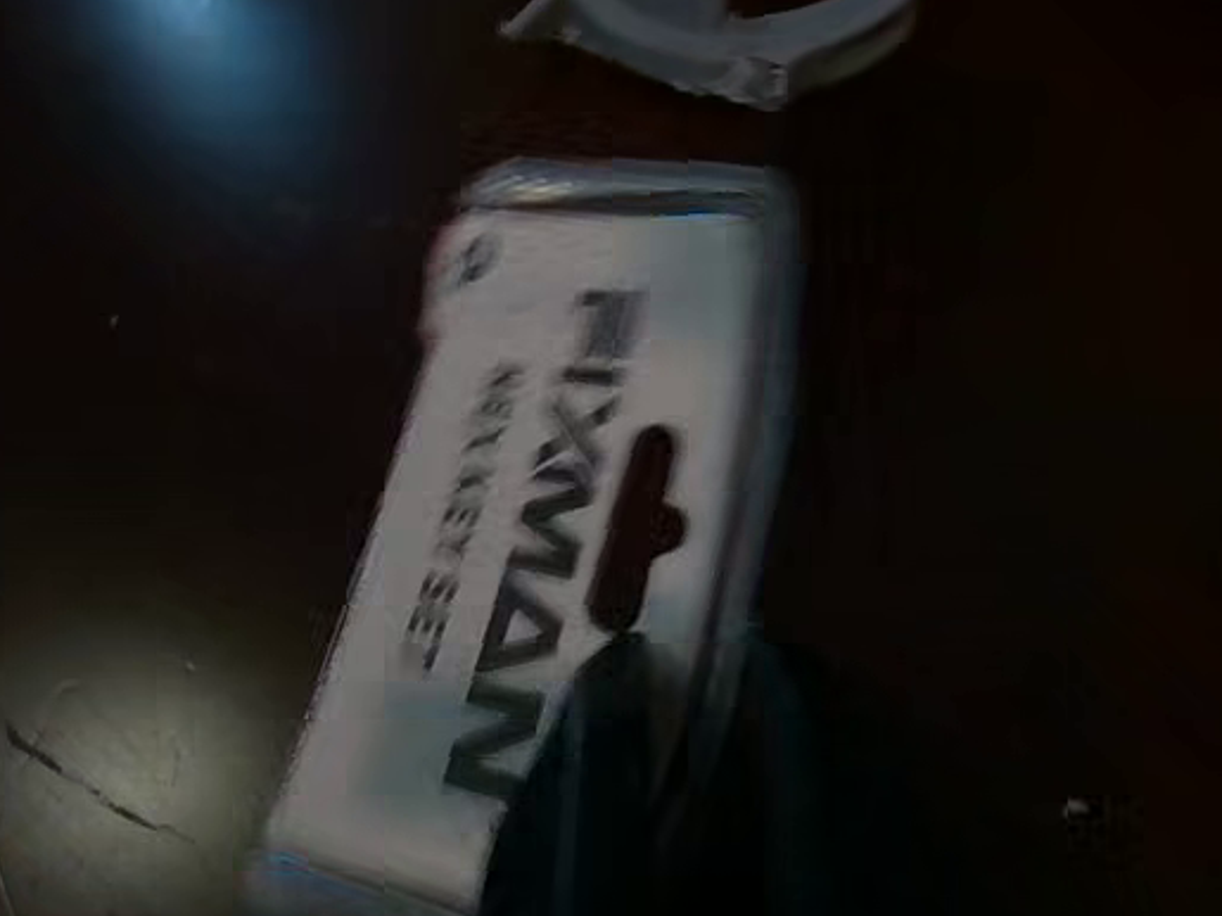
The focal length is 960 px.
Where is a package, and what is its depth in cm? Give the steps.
Location: (608, 302)
Edges: (381, 504), (748, 613)
Span in pixels = sqrt((748 - 381)^2 + (613 - 504)^2) = 383 px
Actual span: about 5.0 cm
Distance = focal length * actual span / span in pixels = 960 * 5.0 / 383 = 12.5 cm
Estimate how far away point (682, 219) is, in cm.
12.9
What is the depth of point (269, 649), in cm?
13.4
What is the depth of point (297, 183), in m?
0.163
